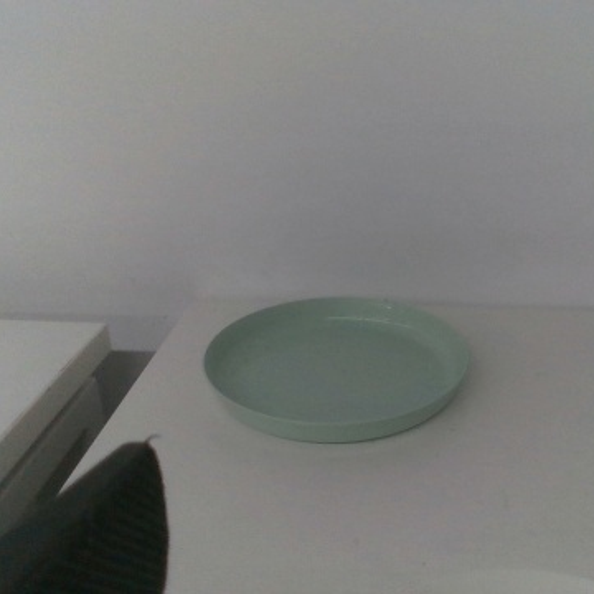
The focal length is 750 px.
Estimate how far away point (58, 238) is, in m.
0.661
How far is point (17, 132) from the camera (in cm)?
62.1
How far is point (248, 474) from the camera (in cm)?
43.7
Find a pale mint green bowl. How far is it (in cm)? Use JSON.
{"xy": [337, 370], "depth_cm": 54.3}
